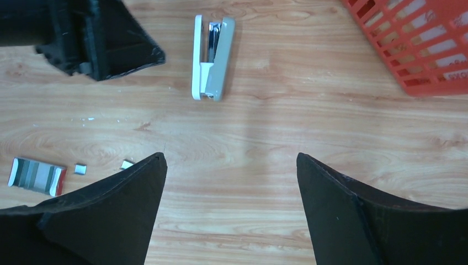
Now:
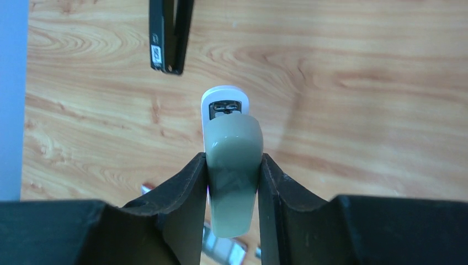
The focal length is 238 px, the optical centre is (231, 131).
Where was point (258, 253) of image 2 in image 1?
[79, 170]
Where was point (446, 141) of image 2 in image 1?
[191, 45]
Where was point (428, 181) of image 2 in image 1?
[187, 75]
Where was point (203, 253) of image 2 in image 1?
[24, 191]
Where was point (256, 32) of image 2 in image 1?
out of view
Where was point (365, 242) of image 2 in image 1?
on the gripper
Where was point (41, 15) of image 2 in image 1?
out of view
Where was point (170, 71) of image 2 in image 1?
out of view
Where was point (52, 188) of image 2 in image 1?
out of view
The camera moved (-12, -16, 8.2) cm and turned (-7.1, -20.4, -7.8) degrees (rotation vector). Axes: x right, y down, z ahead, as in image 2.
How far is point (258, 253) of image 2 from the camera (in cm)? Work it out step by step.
Match in image 1: (79, 170)
Lens distortion: small
With the camera's turn undone = (79, 170) rotated by (7.1, 20.4, 7.8) degrees = (179, 124)
Disparity in y = 124 - 253 = -129 px
Pixels from centre = 124 - 131 = -7 px
Depth = (focal length * move down - pixels from centre * move ahead) / disparity = (238 * (-16) - (-7) * 8.2) / (-129) = (-3808 - (-57.4)) / (-129) = -3750.6 / (-129) = 29.1 cm
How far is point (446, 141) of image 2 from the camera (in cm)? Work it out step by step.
Match in image 1: (191, 45)
Lens distortion: small
With the camera's turn undone = (191, 45) rotated by (7.1, 20.4, 7.8) degrees = (292, 9)
Disparity in x = 292 - 446 = -154 px
Pixels from centre = 292 - 231 = 61 px
Depth = (focal length * move right - pixels from centre * move ahead) / disparity = (238 * (-12) - 61 * 8.2) / (-154) = (-2856 - 500.2) / (-154) = -3356.2 / (-154) = 21.8 cm
